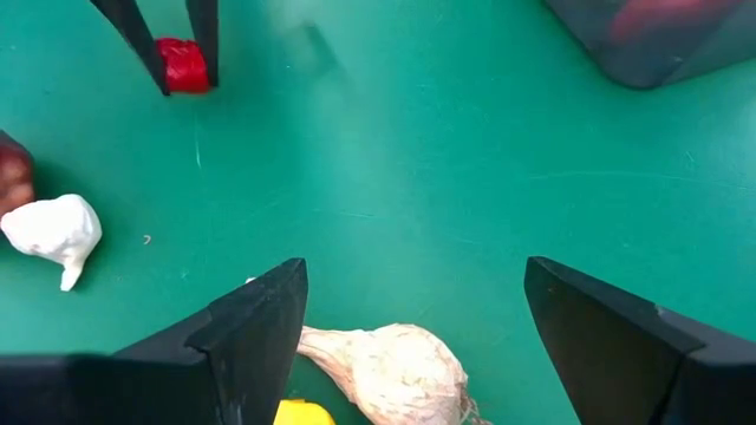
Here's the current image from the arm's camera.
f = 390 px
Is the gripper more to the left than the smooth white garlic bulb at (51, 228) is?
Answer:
no
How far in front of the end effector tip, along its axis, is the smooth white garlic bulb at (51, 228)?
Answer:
The axial distance from the jaws to the smooth white garlic bulb at (51, 228) is 2.5 inches.
